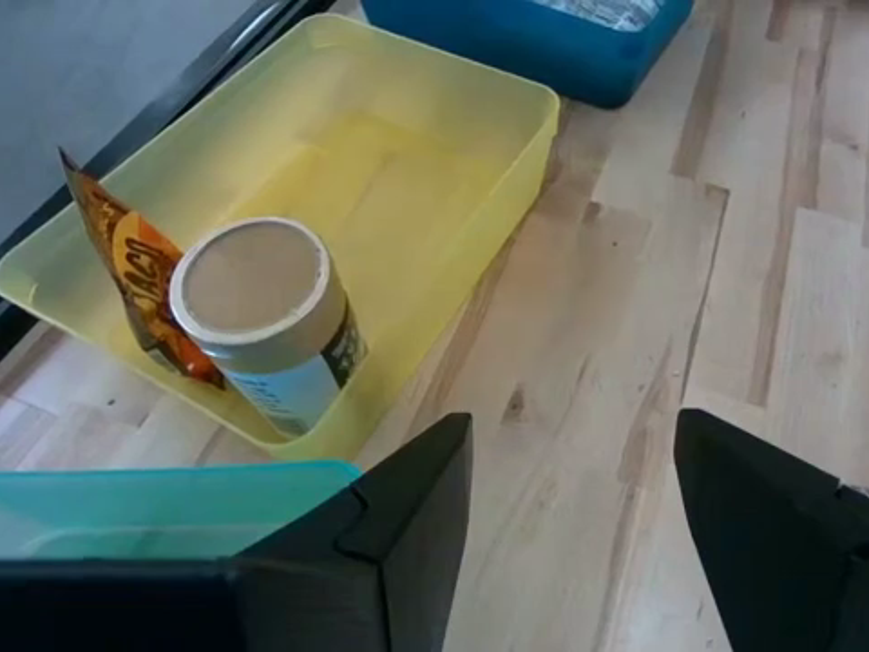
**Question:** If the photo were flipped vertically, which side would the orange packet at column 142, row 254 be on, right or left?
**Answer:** left

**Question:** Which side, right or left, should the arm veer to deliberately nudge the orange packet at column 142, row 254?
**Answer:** left

